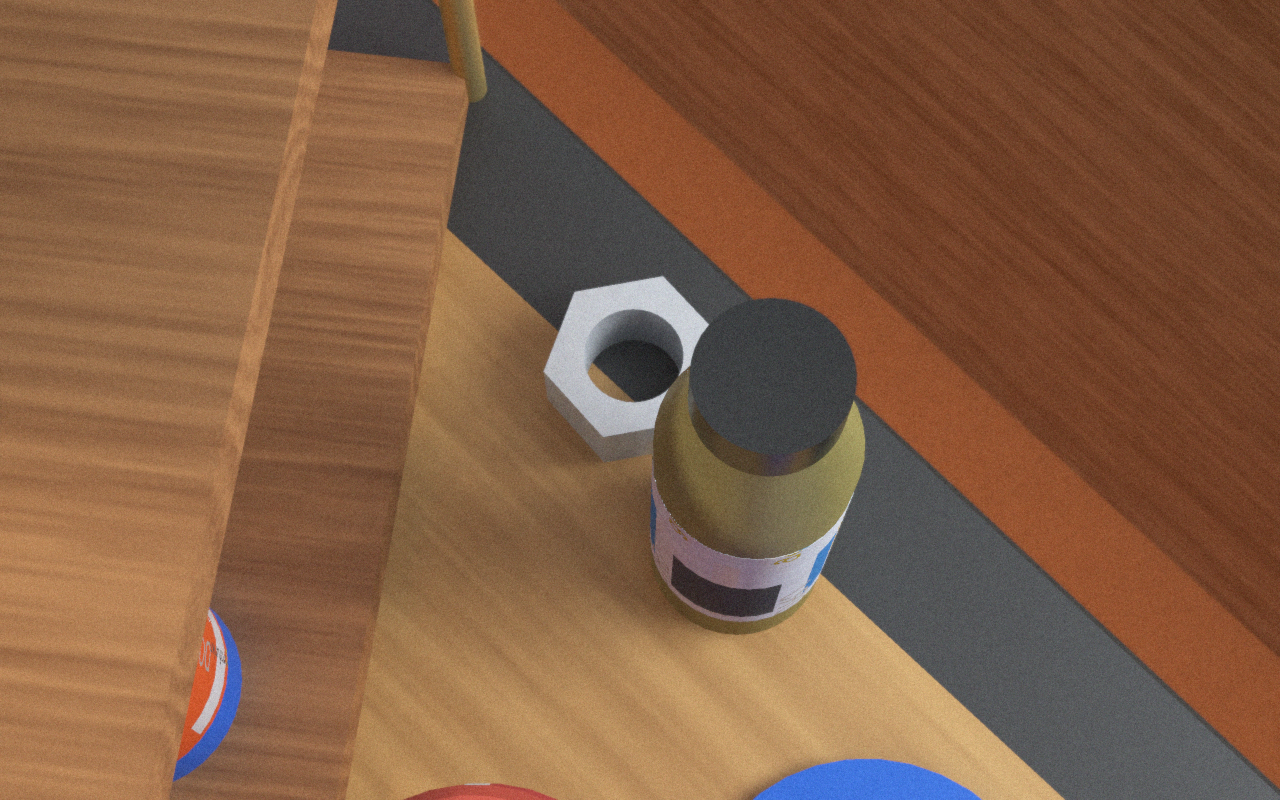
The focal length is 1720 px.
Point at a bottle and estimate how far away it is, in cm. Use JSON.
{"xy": [754, 466], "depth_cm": 31.0}
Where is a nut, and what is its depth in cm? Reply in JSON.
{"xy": [601, 330], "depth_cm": 42.7}
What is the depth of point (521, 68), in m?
1.386
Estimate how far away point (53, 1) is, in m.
0.290
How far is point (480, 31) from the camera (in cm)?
139.8
